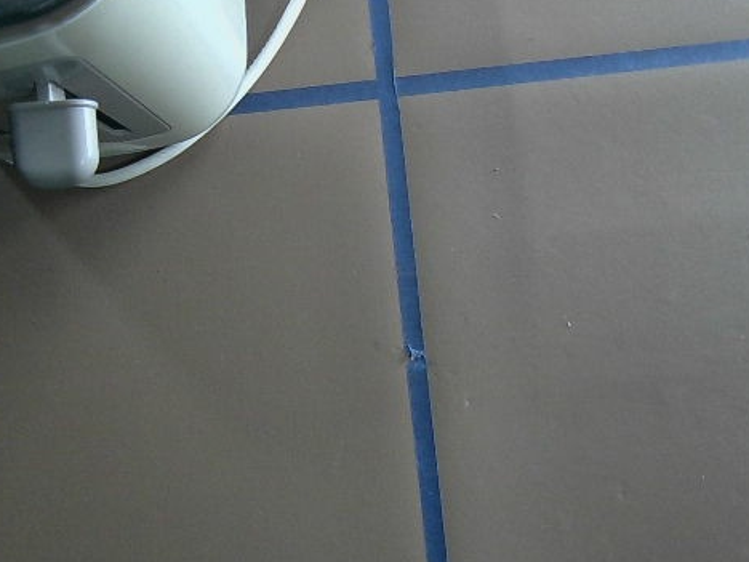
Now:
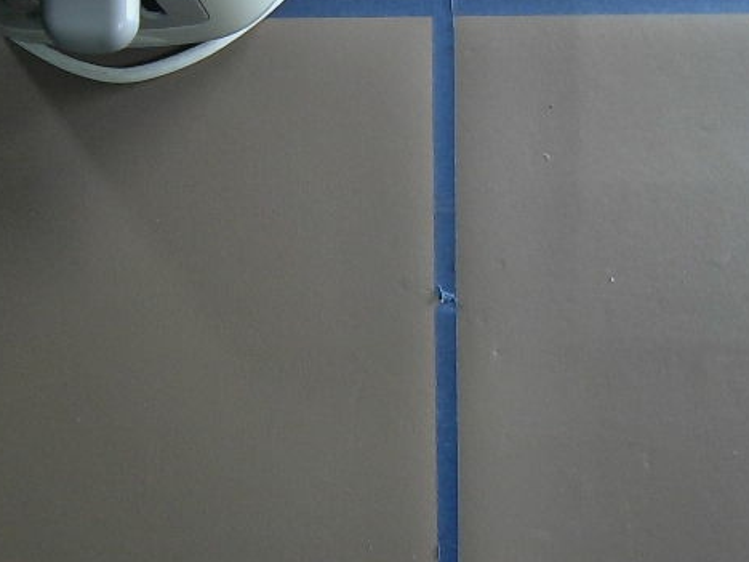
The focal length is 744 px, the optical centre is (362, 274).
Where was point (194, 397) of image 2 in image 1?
[190, 469]
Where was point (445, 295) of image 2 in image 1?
[414, 352]
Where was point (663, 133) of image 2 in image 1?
[602, 185]
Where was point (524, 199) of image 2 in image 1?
[479, 257]
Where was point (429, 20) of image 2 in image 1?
[376, 102]
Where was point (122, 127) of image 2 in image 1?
[105, 226]
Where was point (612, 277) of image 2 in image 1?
[568, 322]
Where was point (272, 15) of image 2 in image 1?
[232, 112]
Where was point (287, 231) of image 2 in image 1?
[263, 307]
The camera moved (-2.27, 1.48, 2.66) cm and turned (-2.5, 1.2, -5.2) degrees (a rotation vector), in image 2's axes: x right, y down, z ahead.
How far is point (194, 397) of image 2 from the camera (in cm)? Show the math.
Match in image 1: (190, 469)
Lens distortion: small
Corrected for the turn = (190, 469) rotated by (2.5, -1.2, 5.2) degrees = (160, 419)
Disparity in x = 160 - 194 = -34 px
Pixels from centre = 160 - 362 = -202 px
Depth = (focal length * move right - pixels from centre * move ahead) / disparity = (744 * (-2.27) - (-202) * 2.66) / (-34) = (-1688.88 - (-537.32)) / (-34) = -1151.56 / (-34) = 33.9 cm
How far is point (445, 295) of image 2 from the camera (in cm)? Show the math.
Match in image 1: (414, 352)
Lens distortion: small
Corrected for the turn = (414, 352) rotated by (2.5, -1.2, 5.2) degrees = (392, 323)
Disparity in x = 392 - 445 = -53 px
Pixels from centre = 392 - 362 = 30 px
Depth = (focal length * move right - pixels from centre * move ahead) / disparity = (744 * (-2.27) - 30 * 2.66) / (-53) = (-1688.88 - 79.8) / (-53) = -1768.68 / (-53) = 33.4 cm
